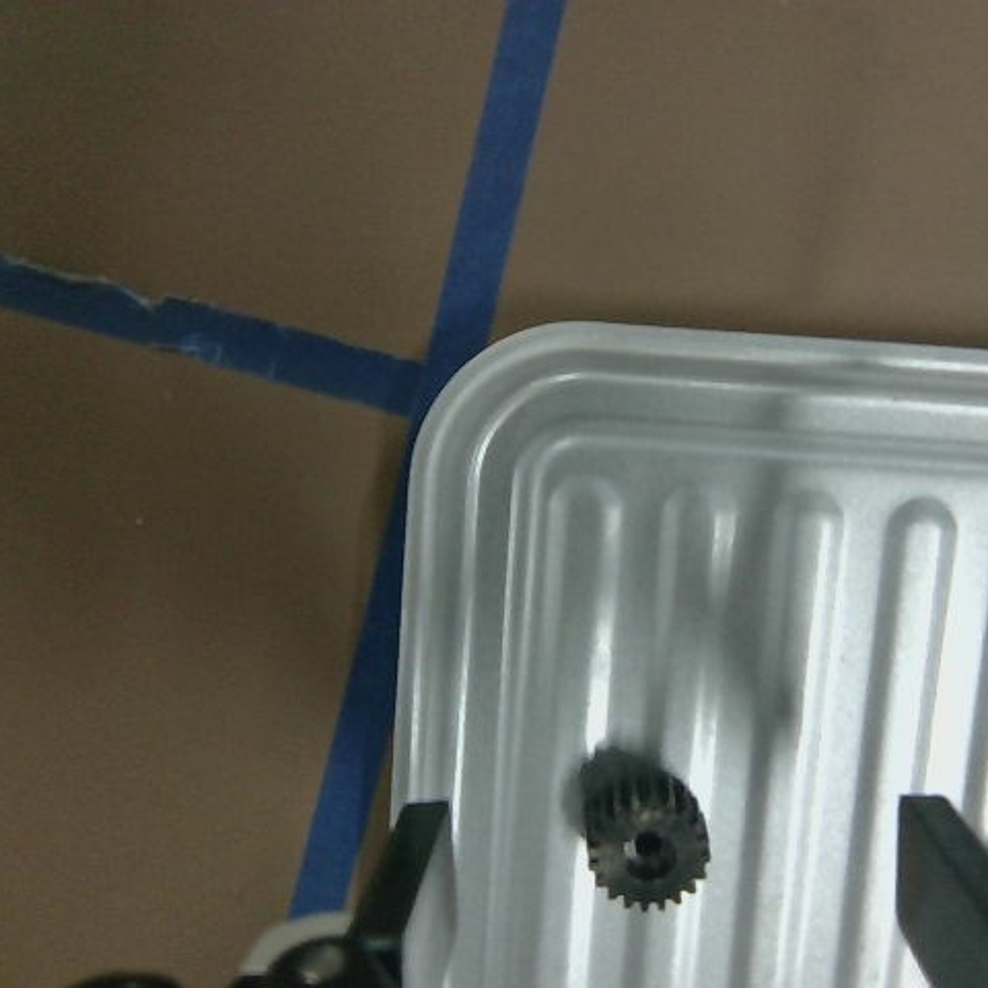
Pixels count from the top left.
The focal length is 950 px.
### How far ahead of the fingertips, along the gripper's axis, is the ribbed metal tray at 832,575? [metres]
Around 0.016 m.

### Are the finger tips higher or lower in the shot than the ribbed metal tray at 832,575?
Lower.

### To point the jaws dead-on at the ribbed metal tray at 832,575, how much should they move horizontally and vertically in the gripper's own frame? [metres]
0.030 m right and 0.043 m up.

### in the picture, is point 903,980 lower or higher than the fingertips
Lower.

